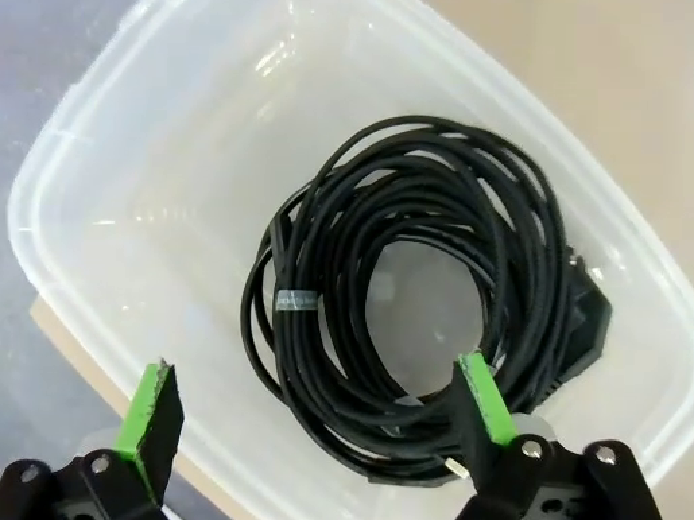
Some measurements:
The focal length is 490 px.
How far into the scene is the bin at (130, 173), counting from the camera? Use a full sentence.
Answer:
The photo places the bin at (130, 173) at a depth of 267 mm.
Camera-to-spot at pixel (310, 443) range? Use a full sentence.
Answer:
From where the picture was taken, the spot at pixel (310, 443) is about 319 mm away.
The spot at pixel (7, 84) or the spot at pixel (402, 508), farther from camera? Use a full sentence.
Answer:
Seen from the camera, of the spot at pixel (7, 84) and the spot at pixel (402, 508) the further one is the spot at pixel (7, 84).
